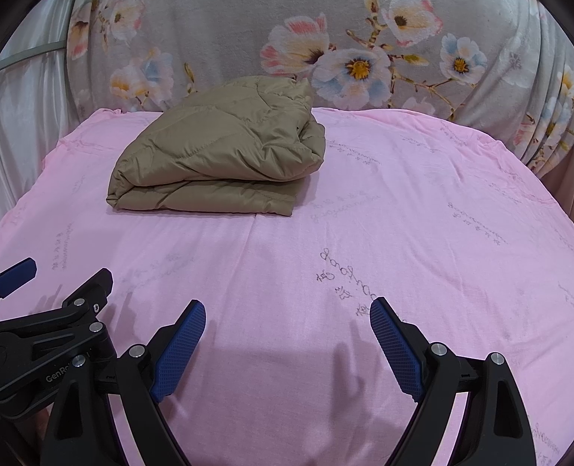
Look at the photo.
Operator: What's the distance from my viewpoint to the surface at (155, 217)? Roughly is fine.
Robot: approx. 23 cm
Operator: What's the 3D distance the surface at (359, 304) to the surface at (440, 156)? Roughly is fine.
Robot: approx. 43 cm
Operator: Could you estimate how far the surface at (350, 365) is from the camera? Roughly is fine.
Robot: approx. 12 cm
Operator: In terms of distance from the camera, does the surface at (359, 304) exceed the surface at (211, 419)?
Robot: yes
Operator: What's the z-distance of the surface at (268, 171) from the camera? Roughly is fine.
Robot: approx. 21 cm
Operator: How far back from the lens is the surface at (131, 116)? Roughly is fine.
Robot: approx. 53 cm
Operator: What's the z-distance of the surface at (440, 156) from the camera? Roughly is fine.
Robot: approx. 40 cm
